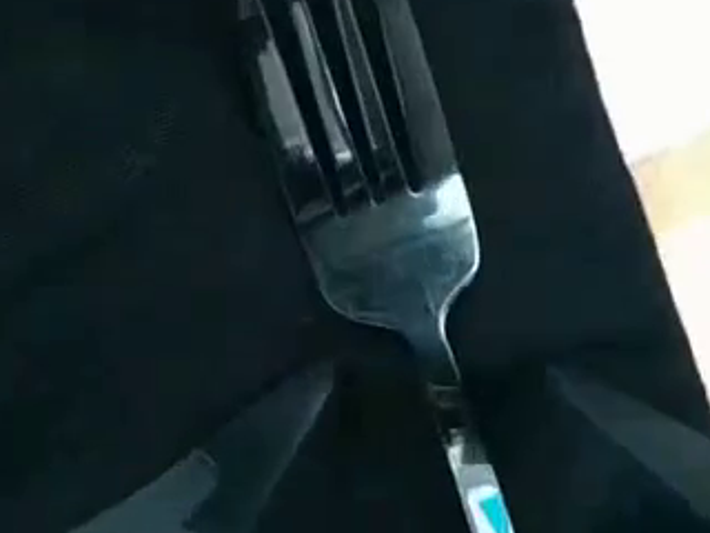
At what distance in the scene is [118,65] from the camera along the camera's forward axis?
9.2 cm

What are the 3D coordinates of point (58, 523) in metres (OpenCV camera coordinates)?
(-0.044, 0.038, 0.107)

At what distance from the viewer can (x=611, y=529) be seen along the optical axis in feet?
0.26

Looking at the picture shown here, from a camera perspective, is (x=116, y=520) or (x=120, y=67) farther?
(x=120, y=67)

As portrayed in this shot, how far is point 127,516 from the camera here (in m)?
0.06

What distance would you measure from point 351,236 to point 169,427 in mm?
39

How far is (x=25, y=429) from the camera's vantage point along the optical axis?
103 millimetres

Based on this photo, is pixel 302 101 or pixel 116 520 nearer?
pixel 116 520

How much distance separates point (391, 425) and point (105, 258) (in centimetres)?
4.7

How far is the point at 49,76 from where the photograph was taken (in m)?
0.09

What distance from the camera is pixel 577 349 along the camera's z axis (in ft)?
0.35

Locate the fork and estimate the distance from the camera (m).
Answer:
[373,214], 0.097 m

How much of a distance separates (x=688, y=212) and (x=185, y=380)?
8.2cm

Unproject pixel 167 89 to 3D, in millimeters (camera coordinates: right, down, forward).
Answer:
(-24, -23, 93)

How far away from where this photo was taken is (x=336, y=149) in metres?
0.10

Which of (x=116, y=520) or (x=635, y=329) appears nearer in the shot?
(x=116, y=520)

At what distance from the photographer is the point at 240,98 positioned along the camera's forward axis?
0.308 ft
